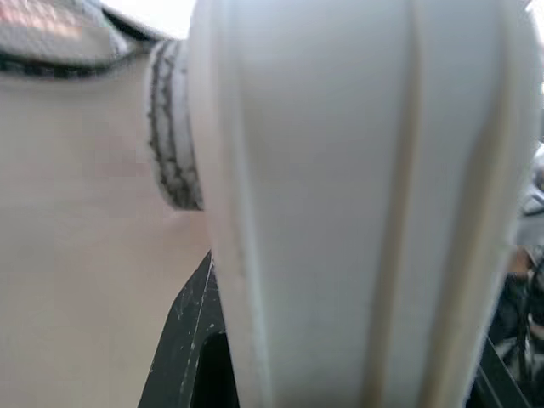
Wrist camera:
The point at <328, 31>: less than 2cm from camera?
no
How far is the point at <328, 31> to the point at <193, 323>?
That's roughly 5.5cm.
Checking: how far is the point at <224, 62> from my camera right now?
4.8cm.
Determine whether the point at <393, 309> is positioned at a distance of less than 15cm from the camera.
yes
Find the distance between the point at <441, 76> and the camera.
4.7cm, roughly.
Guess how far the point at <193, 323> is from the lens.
I'd estimate 6.3cm.
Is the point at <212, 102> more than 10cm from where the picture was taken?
no
